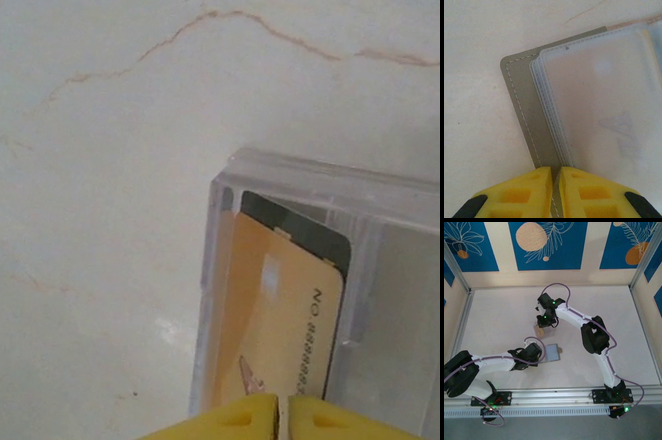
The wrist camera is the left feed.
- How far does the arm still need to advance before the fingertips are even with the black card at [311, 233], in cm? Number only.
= 4
